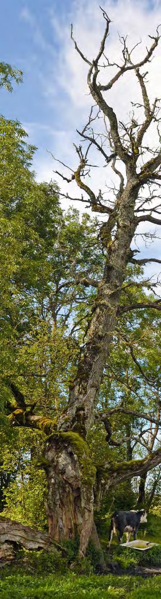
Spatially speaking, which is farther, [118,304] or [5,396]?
[118,304]

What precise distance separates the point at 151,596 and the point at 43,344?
7.75m

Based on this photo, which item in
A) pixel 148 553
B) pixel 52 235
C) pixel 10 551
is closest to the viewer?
pixel 10 551

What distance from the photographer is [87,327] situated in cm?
1497

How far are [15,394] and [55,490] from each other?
3907 millimetres

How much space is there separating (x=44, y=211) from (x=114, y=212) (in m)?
10.1

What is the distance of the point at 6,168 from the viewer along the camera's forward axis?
17250 mm

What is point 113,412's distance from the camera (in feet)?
49.9

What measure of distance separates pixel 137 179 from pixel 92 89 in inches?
145

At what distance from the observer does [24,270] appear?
66.8ft

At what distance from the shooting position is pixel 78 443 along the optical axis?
12.2 metres

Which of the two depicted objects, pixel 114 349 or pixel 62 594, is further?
pixel 114 349

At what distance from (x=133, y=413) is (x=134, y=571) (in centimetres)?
437

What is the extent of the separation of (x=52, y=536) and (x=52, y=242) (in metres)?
16.4

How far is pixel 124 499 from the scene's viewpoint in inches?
950

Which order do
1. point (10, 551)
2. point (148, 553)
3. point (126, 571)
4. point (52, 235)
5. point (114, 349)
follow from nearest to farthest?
1. point (10, 551)
2. point (126, 571)
3. point (148, 553)
4. point (114, 349)
5. point (52, 235)

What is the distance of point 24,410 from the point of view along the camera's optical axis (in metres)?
15.2

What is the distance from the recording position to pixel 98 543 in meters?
11.8

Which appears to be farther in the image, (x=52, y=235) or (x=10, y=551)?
(x=52, y=235)

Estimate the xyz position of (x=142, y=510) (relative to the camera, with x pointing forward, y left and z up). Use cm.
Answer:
(1767, -235, -805)

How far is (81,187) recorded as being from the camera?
1712 centimetres

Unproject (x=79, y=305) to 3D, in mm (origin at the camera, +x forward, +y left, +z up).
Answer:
(18656, 51, -247)

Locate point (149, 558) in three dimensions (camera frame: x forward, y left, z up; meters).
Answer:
(15.00, -2.24, -8.39)
